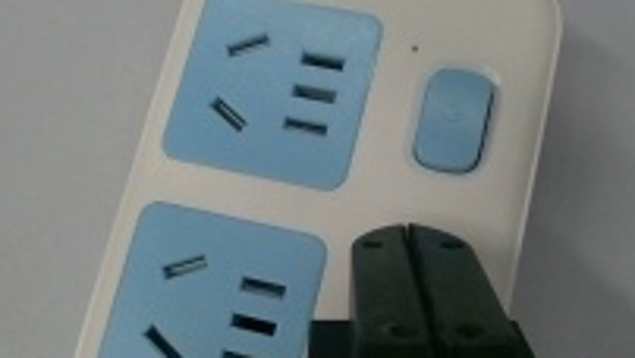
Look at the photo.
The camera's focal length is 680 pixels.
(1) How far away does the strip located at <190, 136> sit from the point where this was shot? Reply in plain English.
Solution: The camera is separated from the strip located at <190, 136> by 0.122 m.
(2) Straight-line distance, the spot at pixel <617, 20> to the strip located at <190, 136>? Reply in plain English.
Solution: The 3D distance between the spot at pixel <617, 20> and the strip located at <190, 136> comes to 0.095 m.
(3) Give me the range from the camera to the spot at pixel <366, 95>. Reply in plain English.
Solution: The photo places the spot at pixel <366, 95> at a depth of 0.120 m.
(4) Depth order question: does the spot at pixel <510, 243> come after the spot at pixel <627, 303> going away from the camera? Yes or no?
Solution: no
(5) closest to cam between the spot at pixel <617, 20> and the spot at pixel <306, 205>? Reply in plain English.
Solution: The spot at pixel <617, 20> and the spot at pixel <306, 205> differ in depth, and the closer of them is the spot at pixel <306, 205>.
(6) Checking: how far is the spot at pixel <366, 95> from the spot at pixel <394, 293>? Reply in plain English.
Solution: The real-world distance between the spot at pixel <366, 95> and the spot at pixel <394, 293> is approximately 0.048 m.
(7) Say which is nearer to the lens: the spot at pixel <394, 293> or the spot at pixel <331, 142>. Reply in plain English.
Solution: Comparing how far the spot at pixel <394, 293> and the spot at pixel <331, 142> are from the camera, the nearer is the spot at pixel <394, 293>.
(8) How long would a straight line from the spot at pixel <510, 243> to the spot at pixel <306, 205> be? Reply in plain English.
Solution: The spot at pixel <510, 243> and the spot at pixel <306, 205> are 0.034 m apart.
